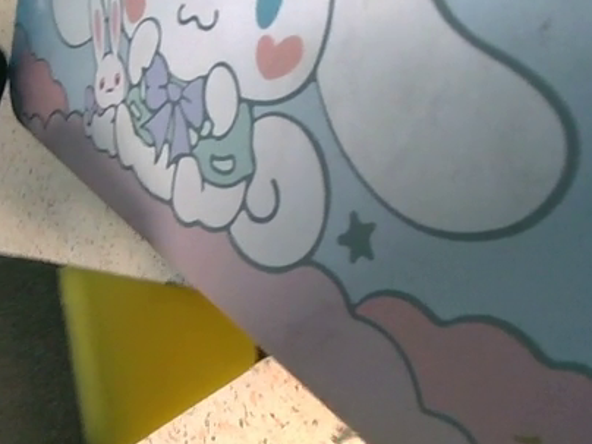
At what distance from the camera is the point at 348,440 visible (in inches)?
6.47

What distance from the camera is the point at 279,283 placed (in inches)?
2.94

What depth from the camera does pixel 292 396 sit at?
0.181 meters

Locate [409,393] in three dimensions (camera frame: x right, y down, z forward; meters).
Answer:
(0.012, 0.019, 0.062)

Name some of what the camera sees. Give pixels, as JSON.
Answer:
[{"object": "tin", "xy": [434, 126]}]

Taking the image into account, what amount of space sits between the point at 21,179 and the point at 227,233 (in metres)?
0.325

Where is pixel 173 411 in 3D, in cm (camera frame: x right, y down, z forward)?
(-2.2, 3.3, 9.7)

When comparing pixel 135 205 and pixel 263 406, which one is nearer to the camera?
pixel 135 205

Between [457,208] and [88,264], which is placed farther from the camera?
[88,264]

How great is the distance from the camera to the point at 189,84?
0.082 meters

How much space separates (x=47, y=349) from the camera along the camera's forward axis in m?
0.090

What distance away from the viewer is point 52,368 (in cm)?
9.0

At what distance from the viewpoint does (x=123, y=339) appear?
9.4cm

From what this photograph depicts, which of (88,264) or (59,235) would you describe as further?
(59,235)

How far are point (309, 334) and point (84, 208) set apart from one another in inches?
9.68

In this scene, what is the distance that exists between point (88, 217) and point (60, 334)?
0.209 meters

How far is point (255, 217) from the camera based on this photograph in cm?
7.6

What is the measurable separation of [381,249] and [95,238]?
9.59 inches
